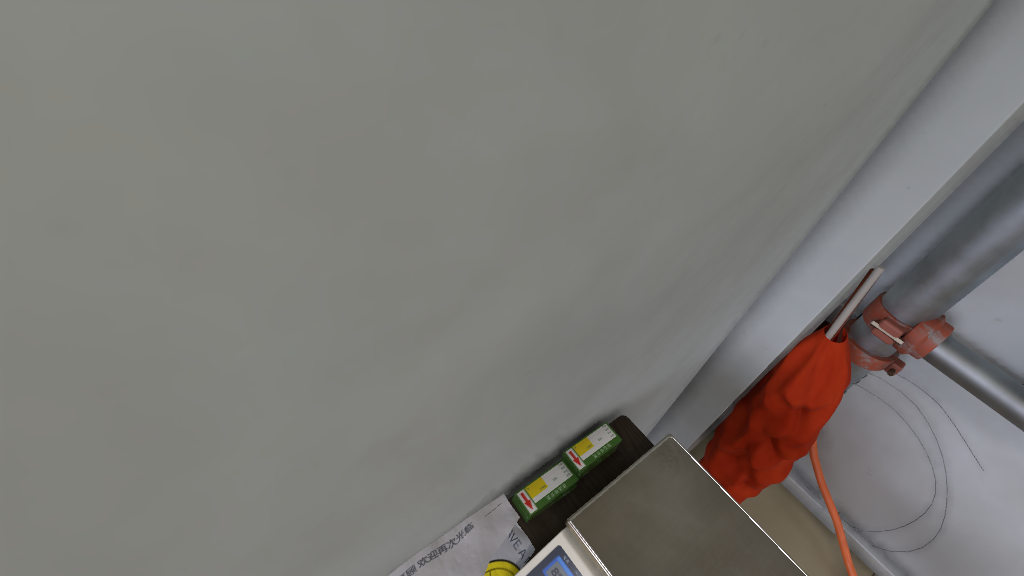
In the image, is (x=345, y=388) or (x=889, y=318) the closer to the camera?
(x=345, y=388)

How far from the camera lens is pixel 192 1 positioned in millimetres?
121

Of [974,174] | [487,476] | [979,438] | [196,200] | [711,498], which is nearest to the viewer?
[196,200]

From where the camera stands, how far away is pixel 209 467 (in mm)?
248

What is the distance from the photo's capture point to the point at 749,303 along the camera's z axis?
3.331 feet

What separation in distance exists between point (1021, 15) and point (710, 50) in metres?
0.643

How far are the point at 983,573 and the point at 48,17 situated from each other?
1994 millimetres

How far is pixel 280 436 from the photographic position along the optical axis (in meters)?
0.270

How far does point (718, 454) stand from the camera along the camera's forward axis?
4.301 ft

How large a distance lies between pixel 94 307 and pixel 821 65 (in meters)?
0.501

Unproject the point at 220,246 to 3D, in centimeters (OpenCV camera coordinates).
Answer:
(-10.2, -1.5, 17.0)

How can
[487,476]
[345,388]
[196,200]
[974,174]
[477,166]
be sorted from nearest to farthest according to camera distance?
[196,200]
[477,166]
[345,388]
[487,476]
[974,174]

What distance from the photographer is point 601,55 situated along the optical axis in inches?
8.95

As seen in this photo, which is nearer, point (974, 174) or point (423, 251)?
point (423, 251)

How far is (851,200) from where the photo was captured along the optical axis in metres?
0.824

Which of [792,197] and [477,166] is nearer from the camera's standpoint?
[477,166]

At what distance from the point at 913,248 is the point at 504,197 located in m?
1.324

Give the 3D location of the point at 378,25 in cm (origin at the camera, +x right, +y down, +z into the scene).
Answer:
(-4.2, -8.3, 15.3)

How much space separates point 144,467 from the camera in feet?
0.719

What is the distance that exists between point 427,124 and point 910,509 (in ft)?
5.977

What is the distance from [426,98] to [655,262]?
1.109 ft

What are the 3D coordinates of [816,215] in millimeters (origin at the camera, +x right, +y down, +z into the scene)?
(523, -124, 831)

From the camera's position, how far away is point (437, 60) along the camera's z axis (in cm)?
17.5
